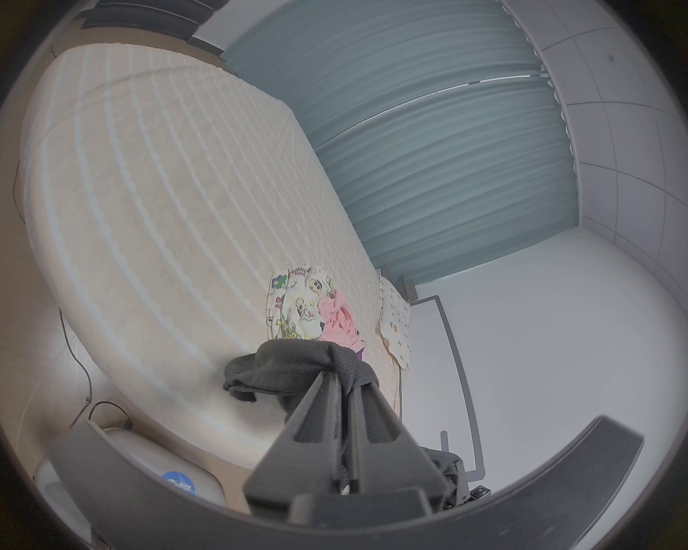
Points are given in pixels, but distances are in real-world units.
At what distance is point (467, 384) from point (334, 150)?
2.02m

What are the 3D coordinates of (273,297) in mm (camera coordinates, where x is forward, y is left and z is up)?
(425, 166, -53)

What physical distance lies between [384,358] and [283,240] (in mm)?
899

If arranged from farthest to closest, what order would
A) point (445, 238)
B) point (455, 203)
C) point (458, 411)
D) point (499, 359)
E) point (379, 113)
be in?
point (445, 238) > point (455, 203) > point (379, 113) > point (499, 359) > point (458, 411)

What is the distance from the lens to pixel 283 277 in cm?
46.5

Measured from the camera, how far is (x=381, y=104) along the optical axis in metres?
1.17

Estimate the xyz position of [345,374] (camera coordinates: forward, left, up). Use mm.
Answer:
(80, -1, -46)

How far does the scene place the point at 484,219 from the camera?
4.892ft

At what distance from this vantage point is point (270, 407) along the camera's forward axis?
0.33 metres

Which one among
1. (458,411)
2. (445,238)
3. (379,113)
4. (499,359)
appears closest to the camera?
(458,411)

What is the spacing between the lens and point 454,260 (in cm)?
178.1

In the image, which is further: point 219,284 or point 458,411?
point 458,411

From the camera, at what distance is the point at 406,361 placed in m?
1.21

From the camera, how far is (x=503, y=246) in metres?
1.57

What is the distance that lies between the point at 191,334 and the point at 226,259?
0.18 meters

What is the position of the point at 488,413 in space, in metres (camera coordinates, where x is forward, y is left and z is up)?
(0.690, -0.791, -0.756)

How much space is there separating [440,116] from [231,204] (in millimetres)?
1719

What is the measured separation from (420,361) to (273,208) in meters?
1.31

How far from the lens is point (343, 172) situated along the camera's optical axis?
1538mm

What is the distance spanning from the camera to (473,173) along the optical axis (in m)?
1.31

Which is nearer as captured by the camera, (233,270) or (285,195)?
(233,270)

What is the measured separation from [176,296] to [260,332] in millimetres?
192
